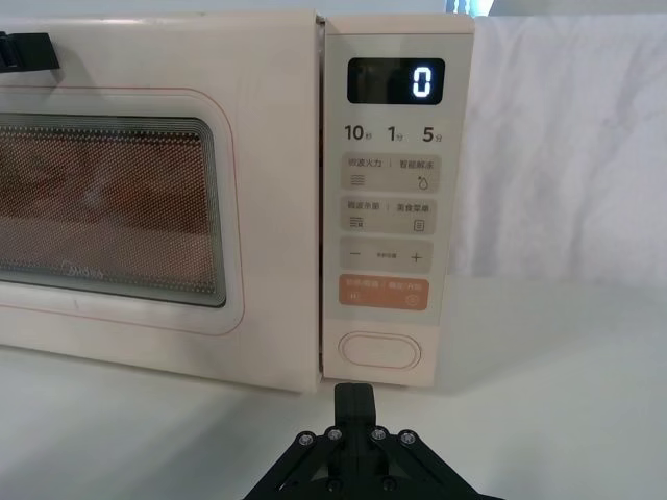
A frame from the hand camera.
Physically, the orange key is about 6 centimeters in length.
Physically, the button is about 6 centimeters in length.
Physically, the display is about 5 centimeters in length.
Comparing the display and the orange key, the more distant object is the orange key.
